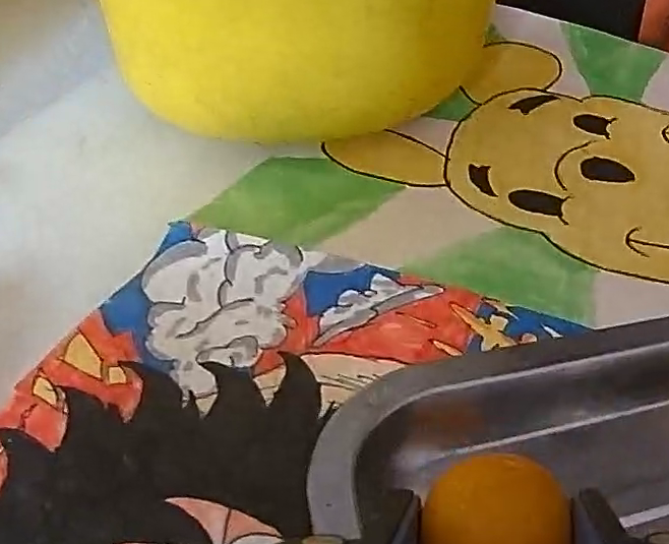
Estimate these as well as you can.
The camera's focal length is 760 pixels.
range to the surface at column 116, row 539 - 17.7 cm.
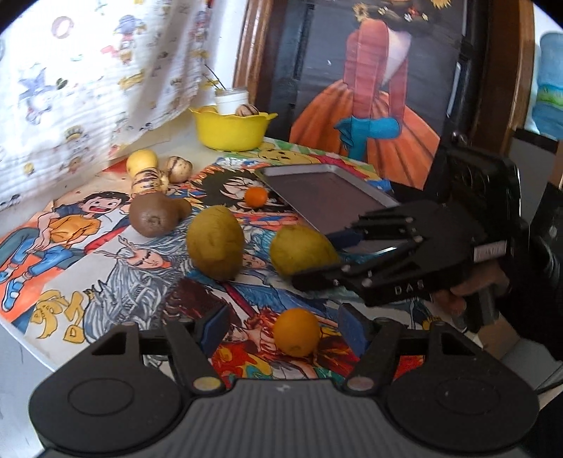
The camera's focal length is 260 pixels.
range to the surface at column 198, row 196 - 37.3 cm.
